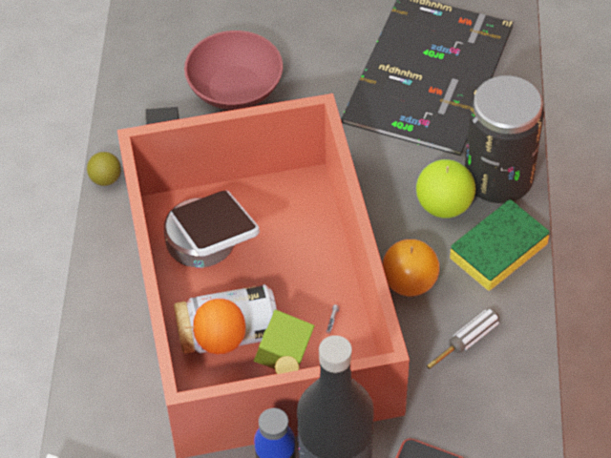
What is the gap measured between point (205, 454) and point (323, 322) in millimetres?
214

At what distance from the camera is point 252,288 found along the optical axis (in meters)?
1.840

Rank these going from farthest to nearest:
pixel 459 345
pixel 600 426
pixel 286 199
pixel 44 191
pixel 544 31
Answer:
1. pixel 544 31
2. pixel 44 191
3. pixel 600 426
4. pixel 286 199
5. pixel 459 345

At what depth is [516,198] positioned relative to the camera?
1.972m

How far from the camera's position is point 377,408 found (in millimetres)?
1783

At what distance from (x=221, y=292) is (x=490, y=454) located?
0.372 m

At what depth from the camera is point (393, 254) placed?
1.869 m

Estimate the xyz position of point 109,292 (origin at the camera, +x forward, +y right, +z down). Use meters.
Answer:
(1.913, -0.233, 0.075)

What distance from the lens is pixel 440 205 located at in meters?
1.926

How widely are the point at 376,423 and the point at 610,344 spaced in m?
0.869

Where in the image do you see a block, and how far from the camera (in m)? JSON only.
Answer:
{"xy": [284, 340], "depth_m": 1.765}

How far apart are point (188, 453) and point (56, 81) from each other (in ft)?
4.236

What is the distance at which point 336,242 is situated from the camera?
1.945m

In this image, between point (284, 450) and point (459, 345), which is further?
point (459, 345)

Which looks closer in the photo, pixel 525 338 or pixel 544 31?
pixel 525 338

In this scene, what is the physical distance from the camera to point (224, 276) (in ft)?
6.299

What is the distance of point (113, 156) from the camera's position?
1985 millimetres

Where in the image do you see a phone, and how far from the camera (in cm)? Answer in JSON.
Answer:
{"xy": [214, 222], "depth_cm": 185.1}

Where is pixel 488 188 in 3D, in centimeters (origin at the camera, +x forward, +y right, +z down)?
(195.4, 22.1, -4.9)
